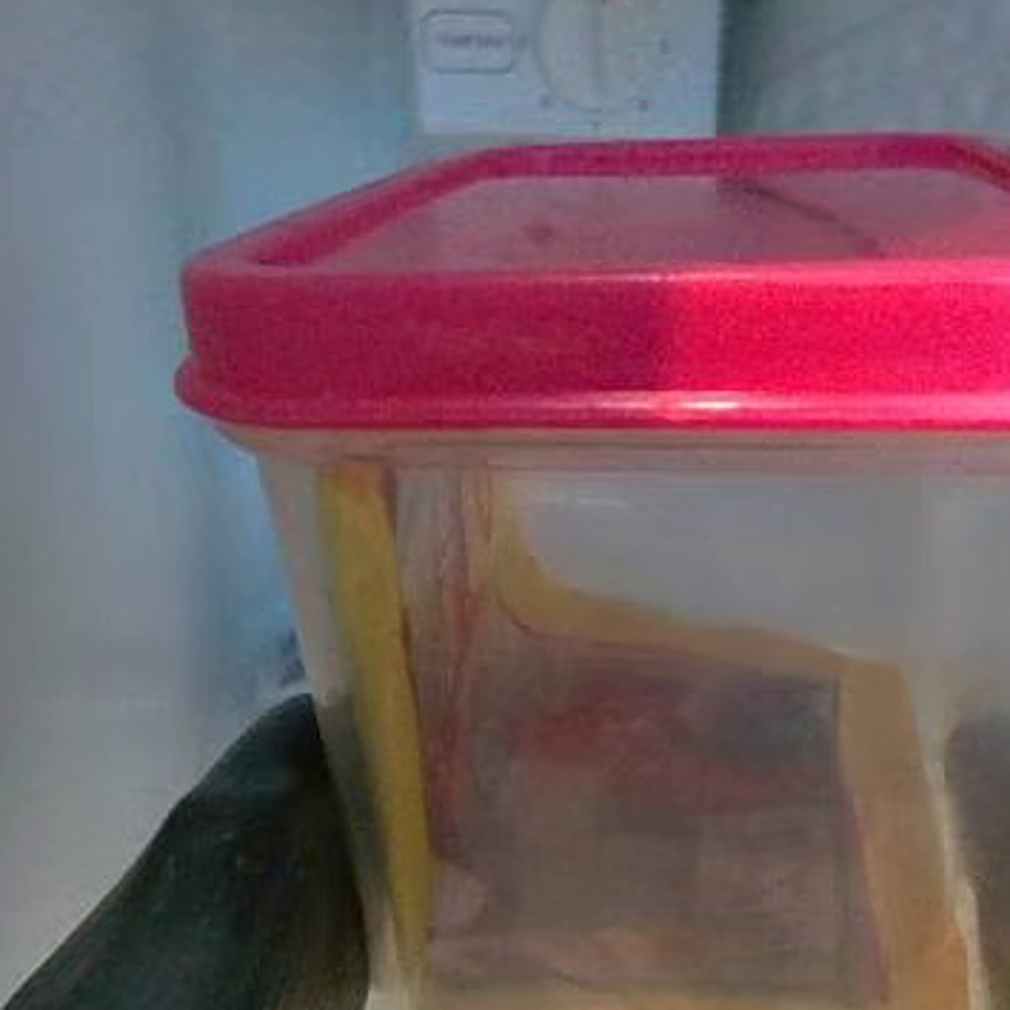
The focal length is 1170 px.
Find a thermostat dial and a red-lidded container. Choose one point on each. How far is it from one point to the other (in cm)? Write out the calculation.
Thermostat dial: at (623, 18), depth ≈ 34.3 cm
Red-lidded container: at (700, 620), depth ≈ 7.4 cm
Offset across the image ≈ 18.1 cm
Depth offset = 34.3 - 7.4 = 26.9 cm
Distance = √(offset across the image² + depth offset²) = √(18.1² + 26.9²) = 32.4 cm
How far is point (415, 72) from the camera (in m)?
0.342
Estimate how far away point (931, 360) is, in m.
0.058
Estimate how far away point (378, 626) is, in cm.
7.4
